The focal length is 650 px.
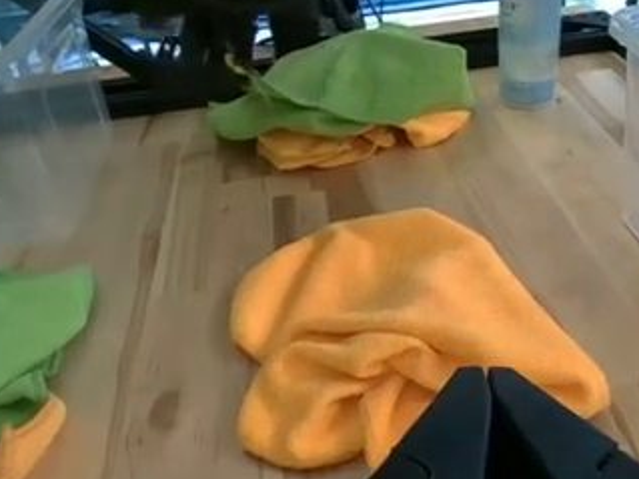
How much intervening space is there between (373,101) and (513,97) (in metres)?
0.158

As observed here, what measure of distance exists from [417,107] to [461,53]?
0.066 m

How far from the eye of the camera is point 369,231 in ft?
1.553

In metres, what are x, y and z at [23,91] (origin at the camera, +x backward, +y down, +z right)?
(-0.499, -0.102, -0.202)

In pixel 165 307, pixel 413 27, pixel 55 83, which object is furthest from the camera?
pixel 413 27

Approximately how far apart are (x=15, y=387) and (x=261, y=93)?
12.65 inches

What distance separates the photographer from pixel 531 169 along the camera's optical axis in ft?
1.786

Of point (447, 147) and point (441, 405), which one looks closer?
point (441, 405)

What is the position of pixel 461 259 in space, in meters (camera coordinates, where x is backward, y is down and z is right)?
(-0.412, 0.013, 0.092)

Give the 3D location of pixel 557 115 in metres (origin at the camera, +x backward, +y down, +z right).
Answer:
(-0.624, -0.124, 0.236)

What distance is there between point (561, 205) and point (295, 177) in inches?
9.23

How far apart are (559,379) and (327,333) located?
13.6 centimetres

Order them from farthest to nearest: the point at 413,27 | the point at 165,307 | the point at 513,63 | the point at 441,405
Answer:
the point at 413,27
the point at 513,63
the point at 165,307
the point at 441,405

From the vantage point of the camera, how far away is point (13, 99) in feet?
1.606

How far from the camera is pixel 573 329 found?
38.0 centimetres

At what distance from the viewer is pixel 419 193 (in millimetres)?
540

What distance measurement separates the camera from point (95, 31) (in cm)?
70.6

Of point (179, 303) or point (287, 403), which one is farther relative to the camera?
point (179, 303)

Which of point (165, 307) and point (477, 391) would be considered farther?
point (165, 307)

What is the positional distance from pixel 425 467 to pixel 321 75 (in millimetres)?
552

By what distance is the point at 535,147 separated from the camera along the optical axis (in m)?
0.577

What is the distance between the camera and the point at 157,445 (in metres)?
0.364

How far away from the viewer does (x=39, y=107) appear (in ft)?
1.738
